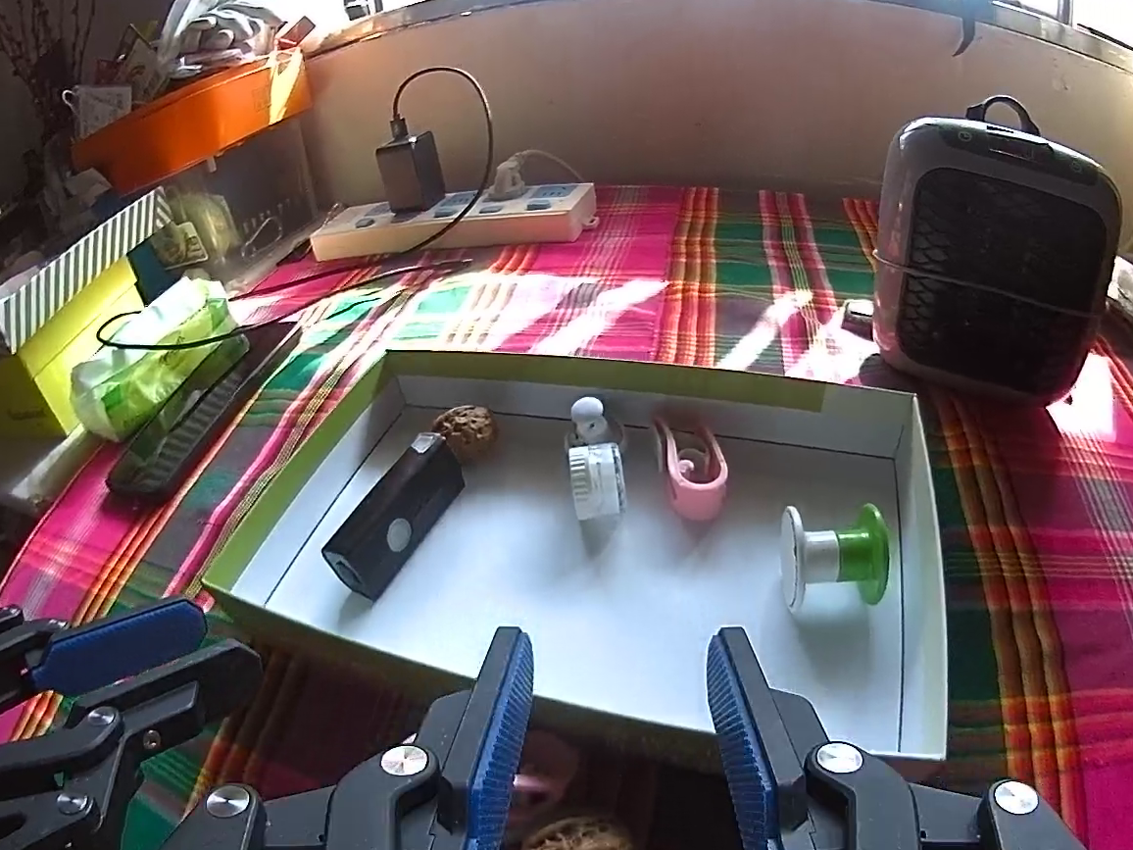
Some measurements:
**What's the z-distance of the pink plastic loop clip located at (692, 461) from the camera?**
23.3 centimetres

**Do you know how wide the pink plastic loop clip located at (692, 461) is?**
2.5 centimetres

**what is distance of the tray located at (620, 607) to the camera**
20.6 centimetres

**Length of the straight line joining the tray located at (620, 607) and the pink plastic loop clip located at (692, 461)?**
6.5 centimetres

